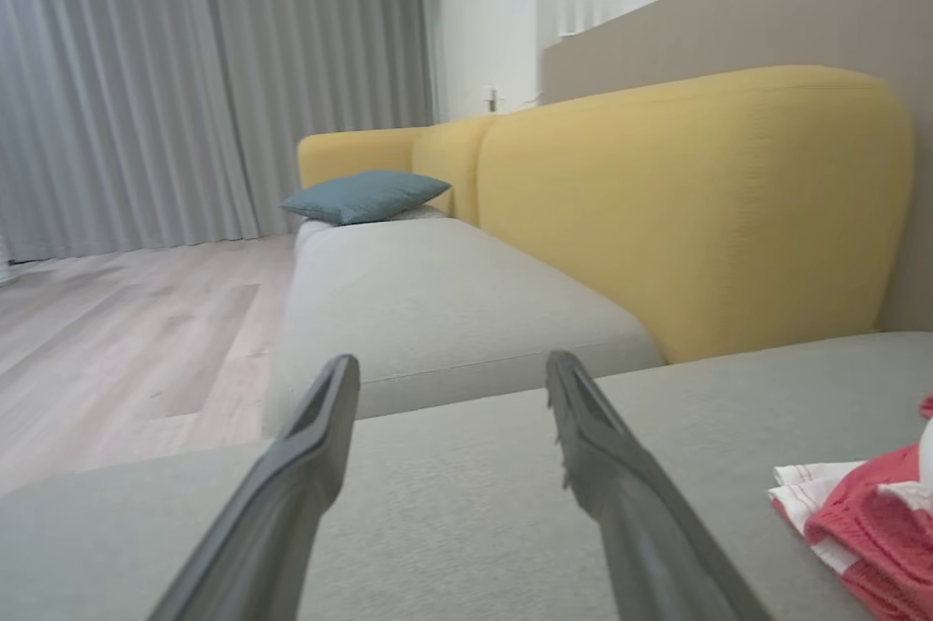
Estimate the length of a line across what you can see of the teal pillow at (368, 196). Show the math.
Physical span ≈ 63.1 cm
Opposite edges: (286, 210), (449, 183)
Apparent span = sqrt((449 - 286)^2 + (210 - 183)^2) = 165 px
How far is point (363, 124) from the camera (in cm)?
347.3
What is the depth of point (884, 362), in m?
0.468
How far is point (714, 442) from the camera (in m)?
0.354
